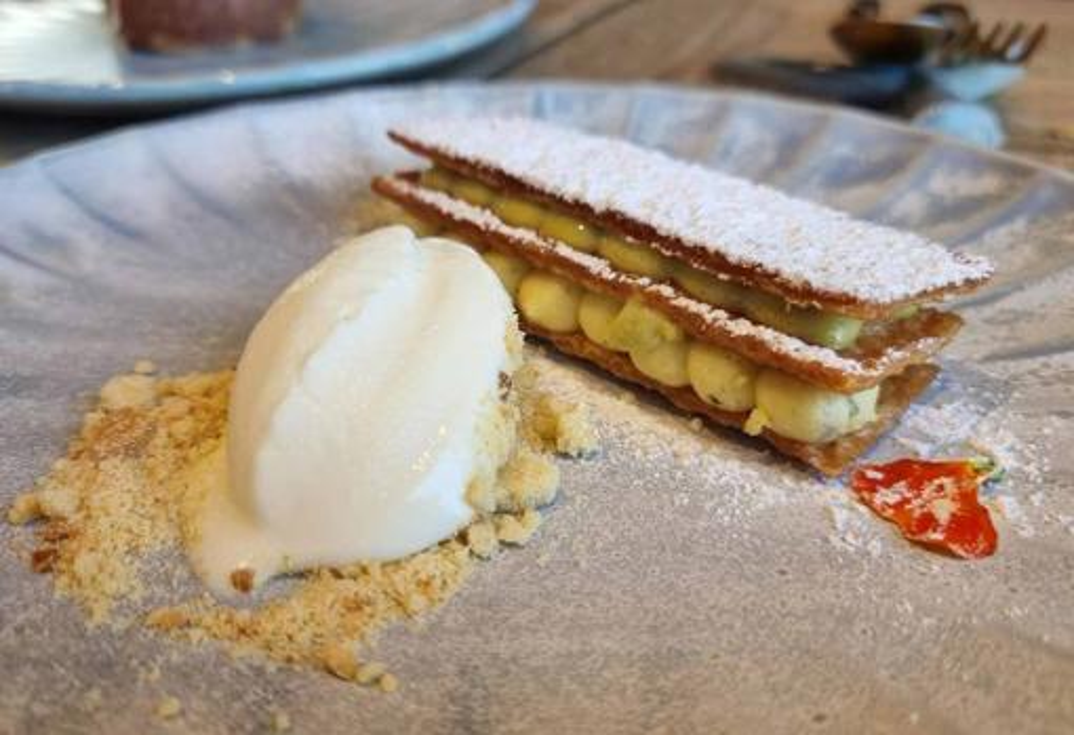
the yogurt ice cream quenelle at (361, 409) measured length: 2.4 inches
width (the yogurt ice cream quenelle at (361, 409)): 1.6 inches
the yogurt ice cream quenelle at (361, 409) camera range: 9.6 inches
